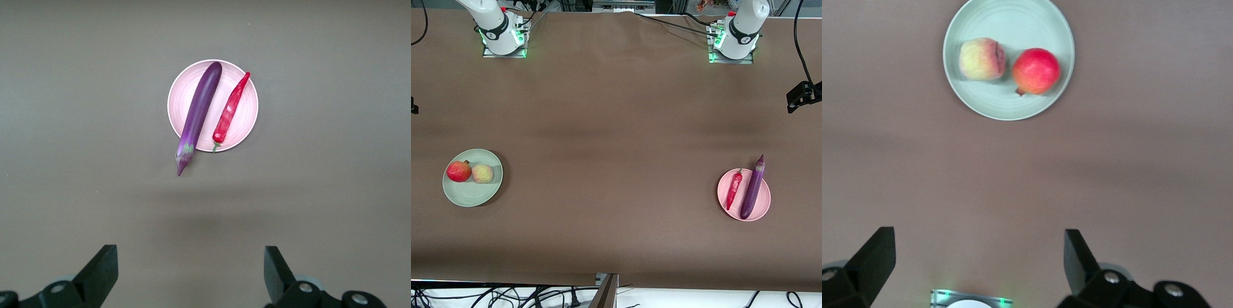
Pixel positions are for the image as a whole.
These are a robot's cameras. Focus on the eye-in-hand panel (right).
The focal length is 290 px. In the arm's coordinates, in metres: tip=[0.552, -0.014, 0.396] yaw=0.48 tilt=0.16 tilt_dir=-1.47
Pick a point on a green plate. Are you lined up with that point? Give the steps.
Green plate: pixel (1010, 14)
Where the gripper would land: (1006, 106)
Gap right in the image ≈ 0.007 m
Gap up in the image ≈ 0.163 m
Image right, in the arm's axes = (cos(yaw), sin(yaw)) = (cos(0.48), sin(0.48)) = (0.887, 0.462)
Image up, in the arm's axes = (-sin(yaw), cos(yaw)) = (-0.462, 0.887)
Move = gap right · image right + gap up · image up = 0.007 · (0.887, 0.462) + 0.163 · (-0.462, 0.887) = (-0.069, 0.148) m
Target = tip + move = (0.552, -0.014) + (-0.069, 0.148) = (0.483, 0.134) m
Distance to move = √((-0.069)² + 0.148²) = 0.163 m
Lined up (within 0.02 m)? 0.163 ≥ 0.02, so no
